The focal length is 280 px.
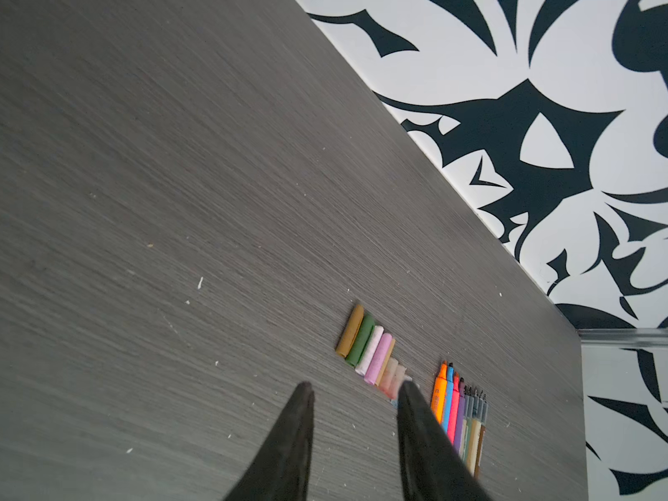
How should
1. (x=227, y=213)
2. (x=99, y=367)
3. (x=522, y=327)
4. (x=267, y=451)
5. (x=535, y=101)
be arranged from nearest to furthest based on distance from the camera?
1. (x=267, y=451)
2. (x=99, y=367)
3. (x=227, y=213)
4. (x=535, y=101)
5. (x=522, y=327)

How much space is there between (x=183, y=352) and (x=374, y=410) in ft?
0.714

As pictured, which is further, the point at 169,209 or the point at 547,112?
the point at 547,112

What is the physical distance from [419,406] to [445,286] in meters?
0.408

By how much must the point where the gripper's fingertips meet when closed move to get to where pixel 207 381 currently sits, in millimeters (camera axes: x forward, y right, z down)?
(157, -113, 57)

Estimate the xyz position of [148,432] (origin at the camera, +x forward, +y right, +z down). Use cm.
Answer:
(22.7, -13.9, 12.8)

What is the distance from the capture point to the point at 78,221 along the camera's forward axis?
229 mm

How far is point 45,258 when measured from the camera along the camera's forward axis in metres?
0.216

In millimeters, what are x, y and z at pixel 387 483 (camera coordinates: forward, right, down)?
(325, 62, 247)

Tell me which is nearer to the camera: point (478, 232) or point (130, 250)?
point (130, 250)

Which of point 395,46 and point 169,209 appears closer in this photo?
point 169,209

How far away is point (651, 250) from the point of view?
49.9 cm

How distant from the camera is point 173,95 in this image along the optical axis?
0.284 m

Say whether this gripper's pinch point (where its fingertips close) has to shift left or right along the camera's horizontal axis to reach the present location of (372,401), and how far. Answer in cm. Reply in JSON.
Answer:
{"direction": "right", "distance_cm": 4.1}

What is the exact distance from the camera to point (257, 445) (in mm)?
264

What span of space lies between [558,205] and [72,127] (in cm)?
70.0

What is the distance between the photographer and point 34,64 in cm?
23.3

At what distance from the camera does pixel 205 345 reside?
257mm

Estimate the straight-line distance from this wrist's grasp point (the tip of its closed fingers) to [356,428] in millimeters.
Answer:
262

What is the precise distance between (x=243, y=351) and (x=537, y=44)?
50.4cm

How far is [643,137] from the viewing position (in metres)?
0.372

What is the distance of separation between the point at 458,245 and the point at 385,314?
221mm

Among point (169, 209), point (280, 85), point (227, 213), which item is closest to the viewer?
point (169, 209)

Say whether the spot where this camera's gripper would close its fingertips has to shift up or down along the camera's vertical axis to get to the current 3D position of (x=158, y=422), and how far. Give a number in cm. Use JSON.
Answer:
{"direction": "down", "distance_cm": 7.6}

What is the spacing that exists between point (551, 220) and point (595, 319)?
388mm

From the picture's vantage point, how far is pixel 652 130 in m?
0.362

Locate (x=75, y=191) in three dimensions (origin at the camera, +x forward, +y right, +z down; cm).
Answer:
(23.1, -20.0, -4.4)
